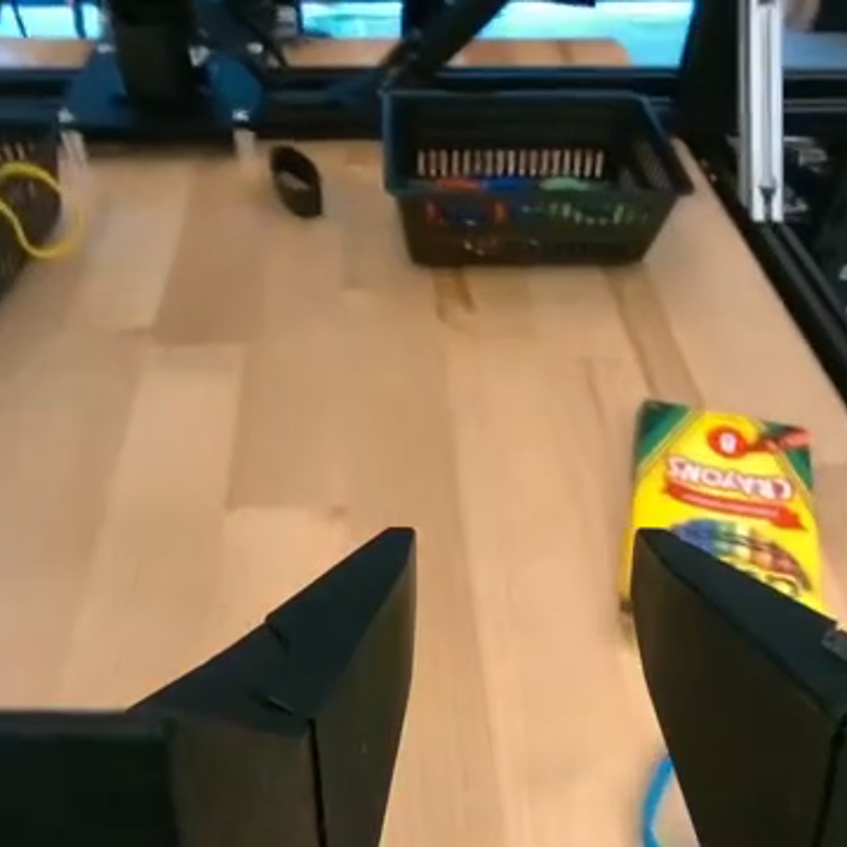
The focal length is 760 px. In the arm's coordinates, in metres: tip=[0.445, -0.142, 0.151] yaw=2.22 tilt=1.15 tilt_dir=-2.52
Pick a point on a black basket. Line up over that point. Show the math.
Black basket: pixel (483, 149)
Going straight down, the gripper lands: below the picture
Error right in the picture ~ 0.015 m
Error up in the picture ~ 0.393 m
Picture right, in the arm's axes = (cos(yaw), sin(yaw)) = (cos(2.22), sin(2.22)) = (-0.605, 0.797)
Picture up, in the arm's axes = (-sin(yaw), cos(yaw)) = (-0.797, -0.605)
Move = error right * picture right + error up * picture up = 0.015 * (-0.605, 0.797) + 0.393 * (-0.797, -0.605) = (-0.322, -0.226) m
New position = tip + move = (0.445, -0.142) + (-0.322, -0.226) = (0.123, -0.368) m
Distance to move = sqrt((-0.322)**2 + (-0.226)**2) = 0.393 m
Lined up already (within 0.02 m)? 0.393 >= 0.02, so no
